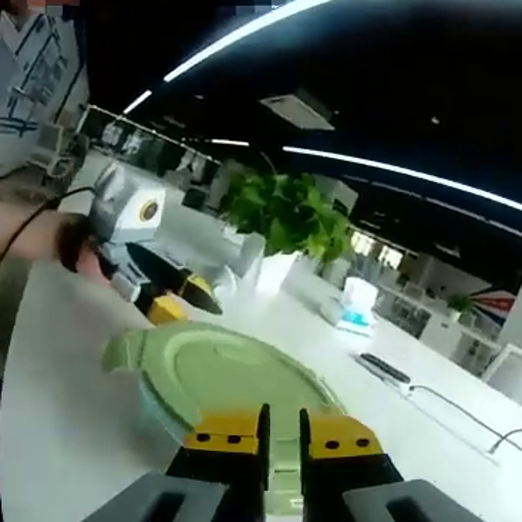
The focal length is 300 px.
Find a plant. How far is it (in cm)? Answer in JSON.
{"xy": [282, 208], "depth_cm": 69.1}
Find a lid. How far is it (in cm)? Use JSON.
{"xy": [199, 369], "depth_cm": 20.2}
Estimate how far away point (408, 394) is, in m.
0.51
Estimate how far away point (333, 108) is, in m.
3.75
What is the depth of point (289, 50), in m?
2.79
